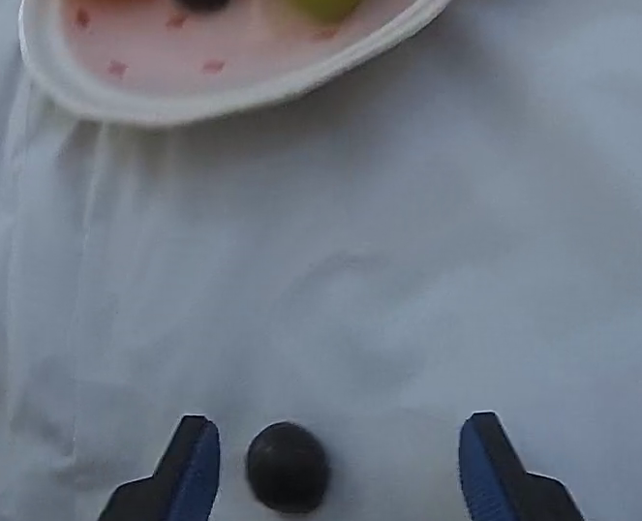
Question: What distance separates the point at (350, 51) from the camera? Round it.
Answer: 15 centimeters.

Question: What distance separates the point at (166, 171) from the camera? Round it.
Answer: 19 centimeters.

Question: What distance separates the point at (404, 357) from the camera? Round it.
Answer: 15 centimeters.

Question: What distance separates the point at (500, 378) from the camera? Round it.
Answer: 14 centimeters.

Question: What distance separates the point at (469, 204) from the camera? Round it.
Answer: 15 centimeters.

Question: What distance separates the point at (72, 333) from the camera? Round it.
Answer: 18 centimeters.

